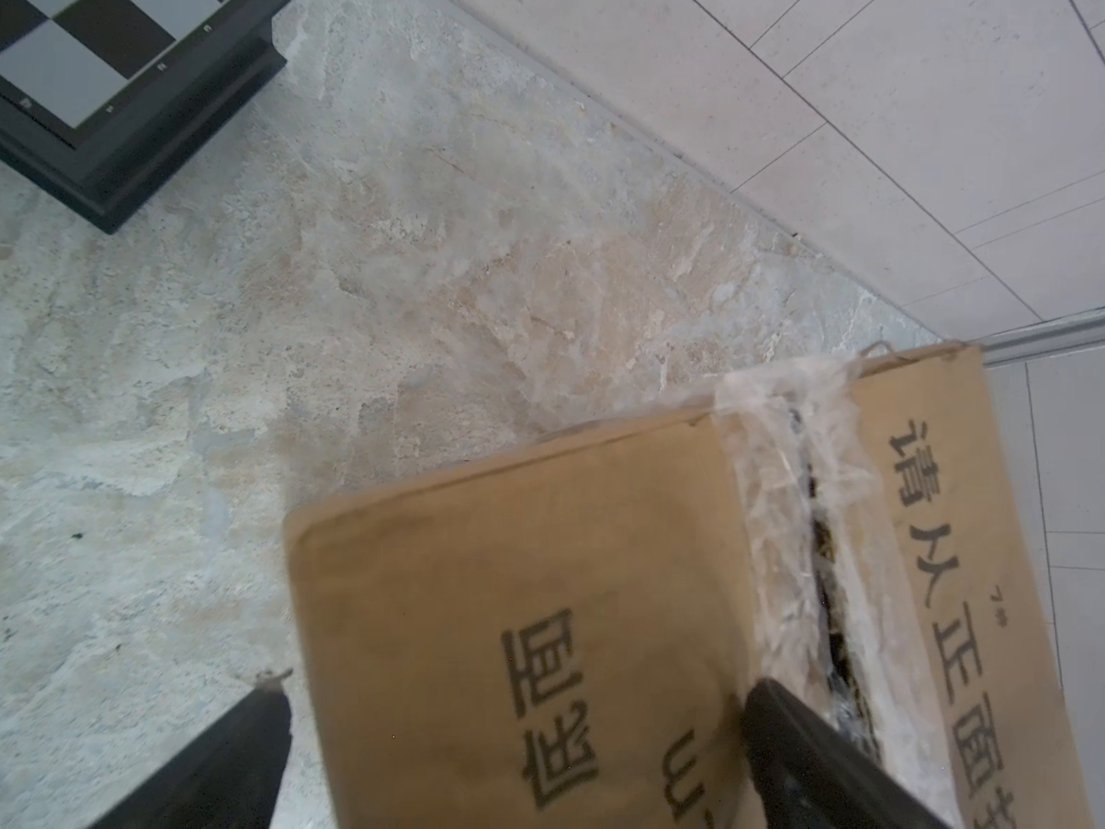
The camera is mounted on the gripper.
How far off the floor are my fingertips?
The tips are 0.16 m up.

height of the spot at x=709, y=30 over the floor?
It's 0.06 m up.

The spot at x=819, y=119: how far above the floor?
Its height is 0.07 m.

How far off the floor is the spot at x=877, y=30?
Its height is 0.12 m.

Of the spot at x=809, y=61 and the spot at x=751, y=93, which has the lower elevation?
The spot at x=751, y=93 is lower.

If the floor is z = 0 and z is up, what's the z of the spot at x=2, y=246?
Its height is 0.00 m.

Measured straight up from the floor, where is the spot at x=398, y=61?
Its height is 0.00 m.

